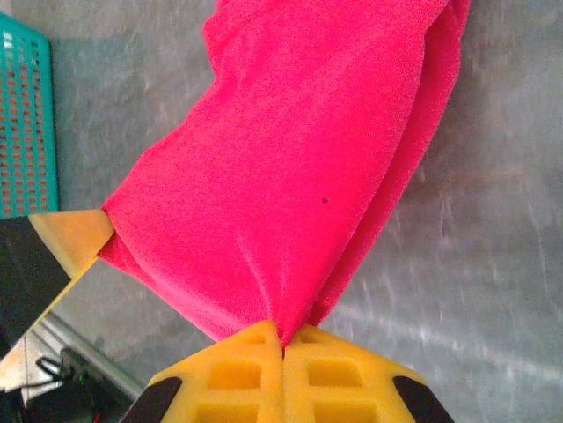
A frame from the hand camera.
Question: In this picture, how far from the camera is point (511, 251) (mm)?
Answer: 138

Question: How far away from the viewer does point (493, 280) sit (mm)?
Answer: 142

Question: Give me the range from the camera to point (114, 92). Give it in mm.
Answer: 339

Question: Between point (166, 310) and point (511, 251), what's the distance (mm)?
Answer: 271

Question: Judging from the image, how far is point (114, 92) from point (67, 233) (mm)?
Answer: 224

Question: How far is point (149, 80) from where the picture was taken (mm)?
Answer: 298

Question: how far is it point (493, 280) to point (149, 80)
Give it in mm.
Answer: 294

